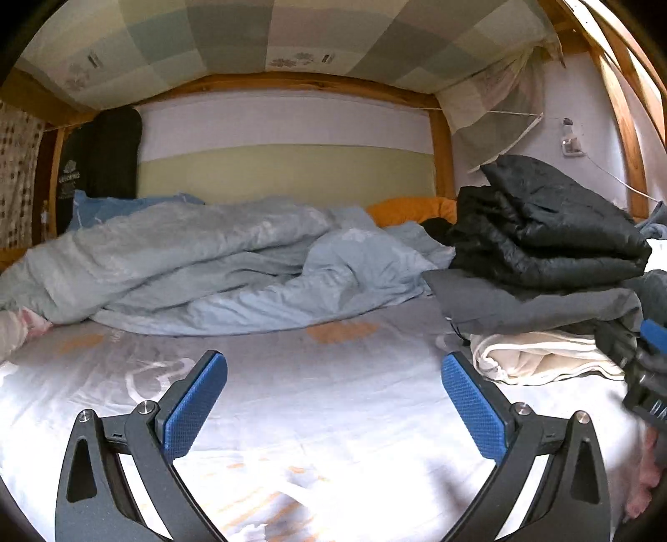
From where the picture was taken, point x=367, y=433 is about 21.3 cm away.
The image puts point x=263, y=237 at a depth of 67.2 cm.
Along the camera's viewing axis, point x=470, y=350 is 33.1 cm out.
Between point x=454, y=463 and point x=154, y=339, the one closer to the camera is point x=454, y=463.
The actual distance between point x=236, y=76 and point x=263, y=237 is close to 80.0 cm.
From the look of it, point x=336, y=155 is 105.4 cm from the camera.
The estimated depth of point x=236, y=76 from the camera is 79.4 cm.
